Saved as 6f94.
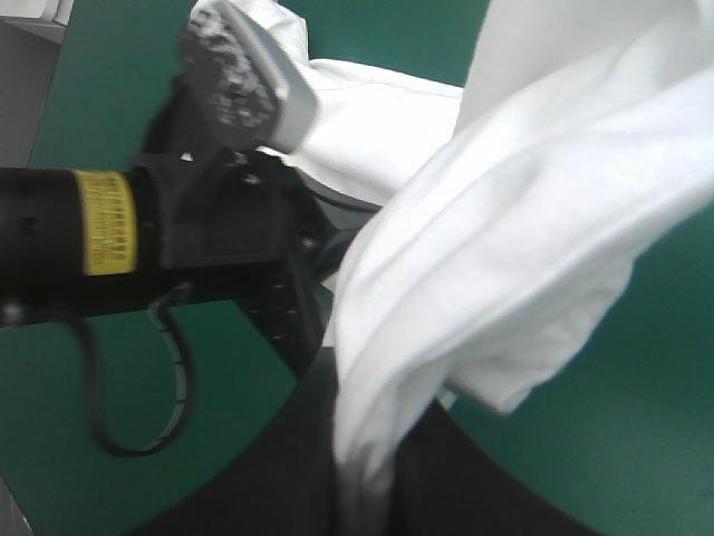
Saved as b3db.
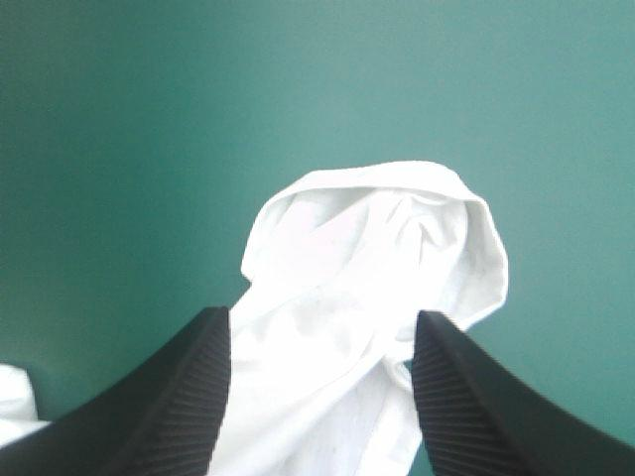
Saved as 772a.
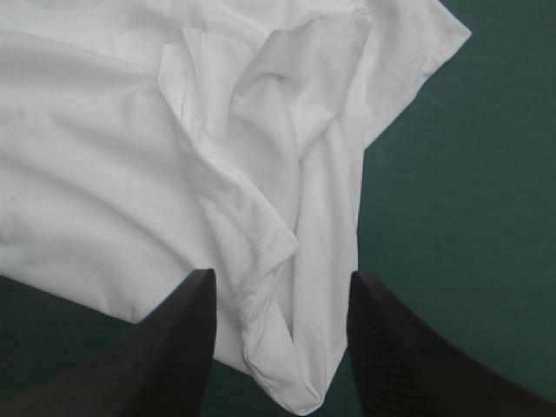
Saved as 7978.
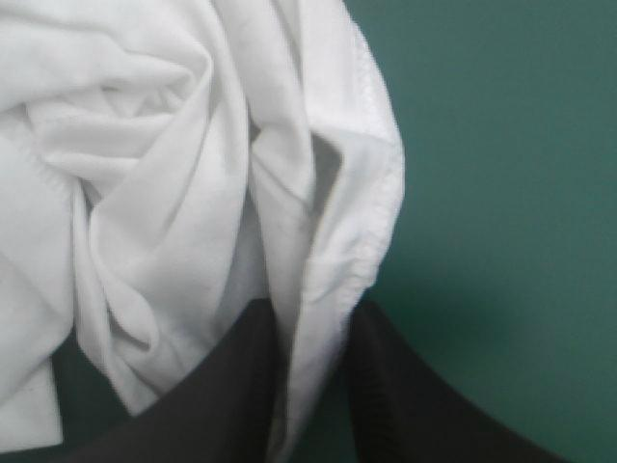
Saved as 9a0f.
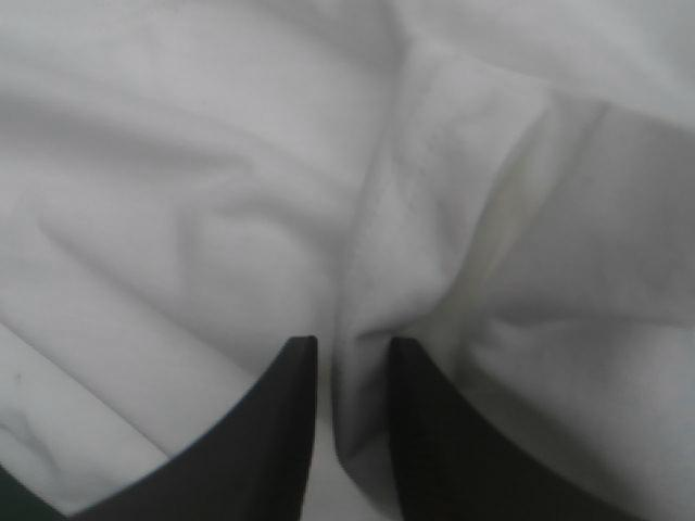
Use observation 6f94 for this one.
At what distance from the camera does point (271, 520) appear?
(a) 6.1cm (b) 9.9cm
(a) 6.1cm
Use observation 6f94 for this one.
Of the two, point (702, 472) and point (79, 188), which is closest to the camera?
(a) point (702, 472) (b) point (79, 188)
(b) point (79, 188)
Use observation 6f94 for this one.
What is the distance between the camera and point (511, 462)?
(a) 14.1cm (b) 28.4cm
(b) 28.4cm
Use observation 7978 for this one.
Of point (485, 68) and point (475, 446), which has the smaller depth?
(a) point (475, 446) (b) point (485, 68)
(a) point (475, 446)
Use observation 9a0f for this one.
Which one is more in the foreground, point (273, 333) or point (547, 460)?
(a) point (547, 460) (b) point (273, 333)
(a) point (547, 460)
